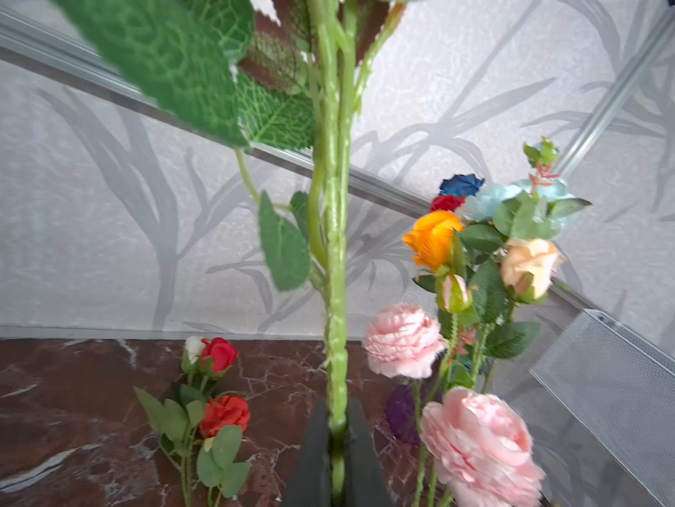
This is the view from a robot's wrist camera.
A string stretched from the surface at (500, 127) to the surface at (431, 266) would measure 47.2 cm.
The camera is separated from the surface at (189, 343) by 49.2 cm.
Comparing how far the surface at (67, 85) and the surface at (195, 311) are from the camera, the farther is the surface at (195, 311).
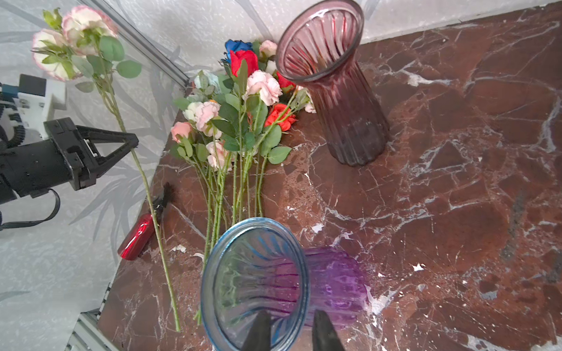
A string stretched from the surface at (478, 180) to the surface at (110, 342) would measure 80.6 cm.
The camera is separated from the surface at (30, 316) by 57.9 cm.
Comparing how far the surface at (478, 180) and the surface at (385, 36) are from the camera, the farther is the surface at (385, 36).
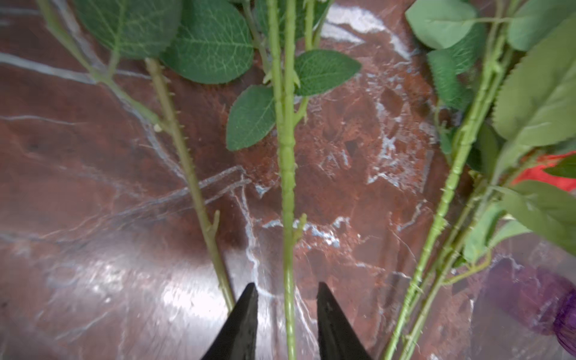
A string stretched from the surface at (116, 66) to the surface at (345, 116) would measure 11.0 cm.
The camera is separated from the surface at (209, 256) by 10.6 cm.
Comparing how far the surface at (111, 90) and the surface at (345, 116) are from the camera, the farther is the surface at (345, 116).
